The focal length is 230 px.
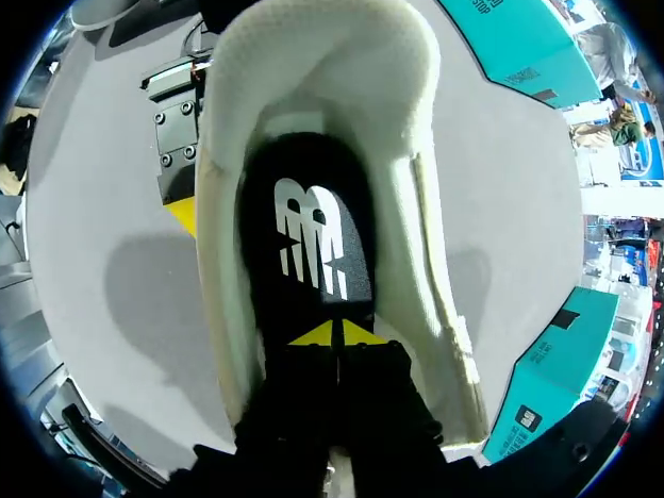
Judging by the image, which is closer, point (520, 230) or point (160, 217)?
point (160, 217)

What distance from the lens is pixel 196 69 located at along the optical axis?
0.204 feet

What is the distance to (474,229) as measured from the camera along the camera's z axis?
17.3cm

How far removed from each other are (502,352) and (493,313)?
0.283 feet

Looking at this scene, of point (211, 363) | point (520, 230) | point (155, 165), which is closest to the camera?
point (155, 165)

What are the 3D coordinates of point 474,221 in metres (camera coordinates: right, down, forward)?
(0.126, -0.023, 0.172)

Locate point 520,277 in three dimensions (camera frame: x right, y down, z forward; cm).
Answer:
(22.7, 3.7, 20.0)

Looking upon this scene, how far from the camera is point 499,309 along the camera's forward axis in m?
0.20

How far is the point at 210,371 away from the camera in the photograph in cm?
13.8

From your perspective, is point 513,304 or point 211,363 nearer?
point 211,363

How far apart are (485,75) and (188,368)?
1.399ft

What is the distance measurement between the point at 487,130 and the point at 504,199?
0.07 metres

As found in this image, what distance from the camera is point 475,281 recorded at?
7.07 inches

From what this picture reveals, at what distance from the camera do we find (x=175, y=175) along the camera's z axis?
0.244 feet

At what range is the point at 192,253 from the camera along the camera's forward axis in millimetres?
127

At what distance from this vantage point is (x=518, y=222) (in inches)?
7.45

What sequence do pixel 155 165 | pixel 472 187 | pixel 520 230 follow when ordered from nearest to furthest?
pixel 155 165, pixel 472 187, pixel 520 230

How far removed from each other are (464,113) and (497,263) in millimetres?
153

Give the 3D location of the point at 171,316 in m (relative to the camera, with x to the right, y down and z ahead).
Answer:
(-0.115, 0.050, 0.128)

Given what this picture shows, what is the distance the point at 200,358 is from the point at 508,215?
1.022 ft

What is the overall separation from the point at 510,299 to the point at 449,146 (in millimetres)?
188

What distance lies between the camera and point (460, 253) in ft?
0.56

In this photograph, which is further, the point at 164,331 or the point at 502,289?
the point at 502,289
